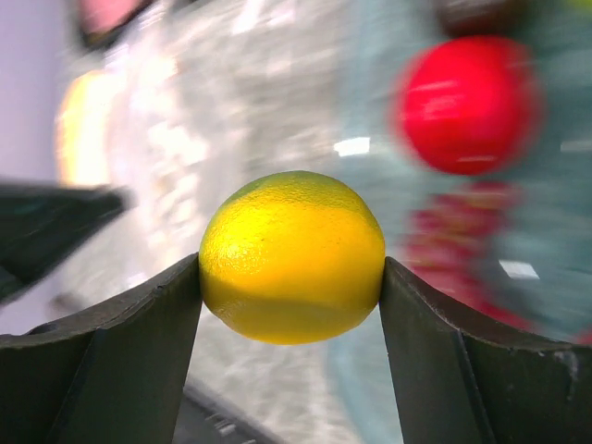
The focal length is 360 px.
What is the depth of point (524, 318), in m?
0.23
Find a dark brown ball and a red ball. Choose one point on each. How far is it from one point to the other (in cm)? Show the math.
Dark brown ball: at (461, 18), depth: about 19.6 cm
Red ball: at (467, 111), depth: about 18.1 cm
Offset across the image: about 5.6 cm
Depth offset = 19.6 - 18.1 = 1.5 cm
Straight-line distance = sqrt(offset across the image^2 + depth offset^2) = sqrt(5.6^2 + 1.5^2) = 5.8 cm
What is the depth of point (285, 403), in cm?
36.3
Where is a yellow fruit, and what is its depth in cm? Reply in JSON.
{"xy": [292, 249], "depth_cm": 11.8}
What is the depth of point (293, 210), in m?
0.12
